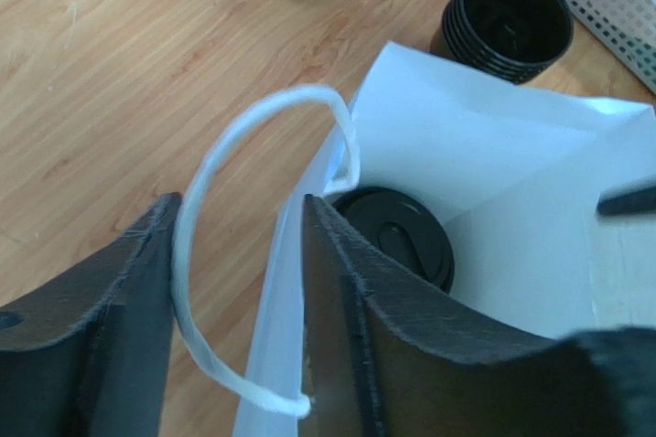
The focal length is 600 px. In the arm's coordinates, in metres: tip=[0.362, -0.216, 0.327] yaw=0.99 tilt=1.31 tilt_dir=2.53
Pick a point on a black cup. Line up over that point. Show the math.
Black cup: pixel (505, 33)
Spot straight below the gripper: (196, 343)
Offset right in the picture ≈ 0.244 m
Offset up in the picture ≈ 0.241 m
Picture right, in the arm's axes = (cos(yaw), sin(yaw)) = (cos(0.99), sin(0.99)) = (0.549, 0.836)
Picture up, in the arm's axes = (-sin(yaw), cos(yaw)) = (-0.836, 0.549)
Move = offset right × picture right + offset up × picture up = 0.244 × (0.549, 0.836) + 0.241 × (-0.836, 0.549) = (-0.068, 0.336) m
Target = tip + move = (0.362, -0.216) + (-0.068, 0.336) = (0.294, 0.120) m
Length of the move = √((-0.068)² + 0.336²) = 0.343 m
Lined up already (within 0.02 m)? 0.343 ≥ 0.02, so no
